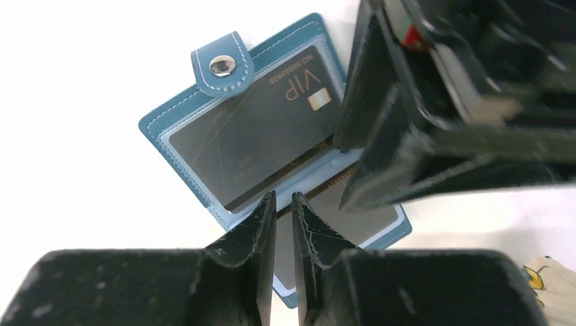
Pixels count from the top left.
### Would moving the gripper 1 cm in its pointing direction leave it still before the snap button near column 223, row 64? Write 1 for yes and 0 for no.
1

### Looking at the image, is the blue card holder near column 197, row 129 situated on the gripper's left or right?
Left.

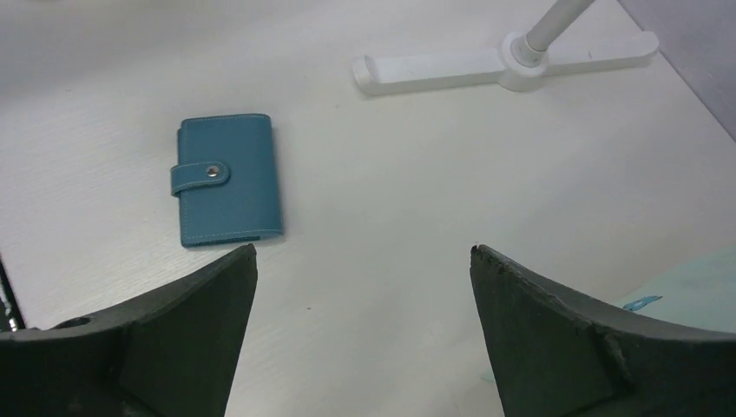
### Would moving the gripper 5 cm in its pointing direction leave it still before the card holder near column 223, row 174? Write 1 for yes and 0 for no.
1

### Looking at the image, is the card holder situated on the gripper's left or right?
Left.

